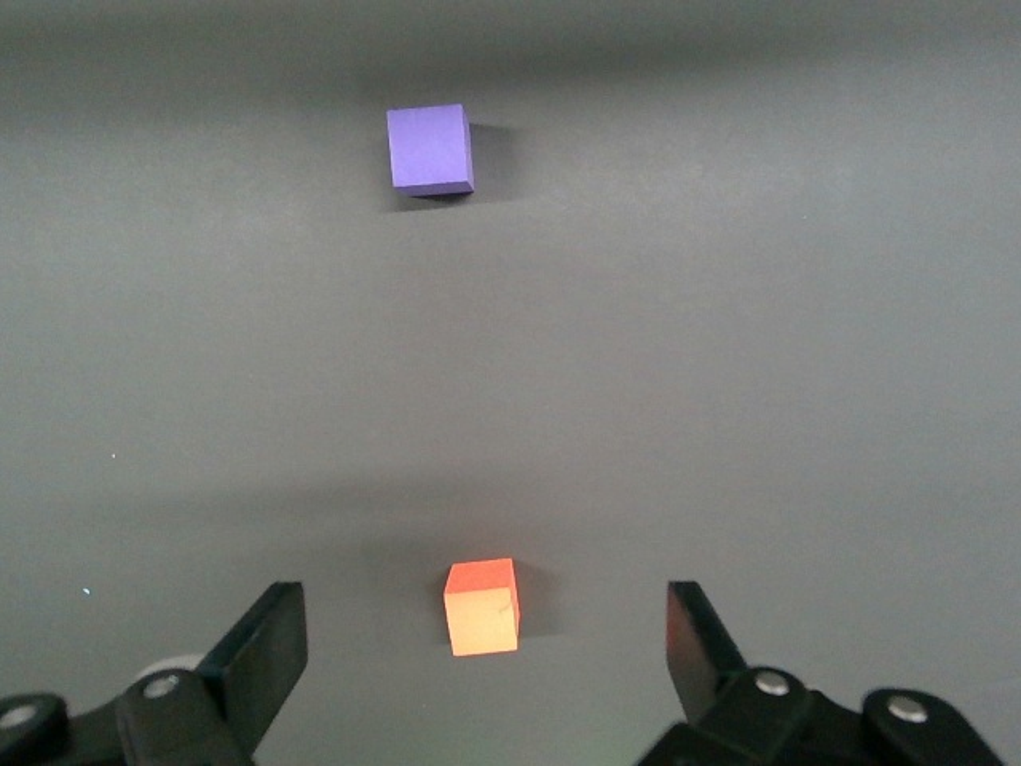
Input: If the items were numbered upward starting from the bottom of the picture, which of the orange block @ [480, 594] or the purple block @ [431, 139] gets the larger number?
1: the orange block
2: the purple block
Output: 2
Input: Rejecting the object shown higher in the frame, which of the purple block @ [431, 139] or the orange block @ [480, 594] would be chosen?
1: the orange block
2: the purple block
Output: 1
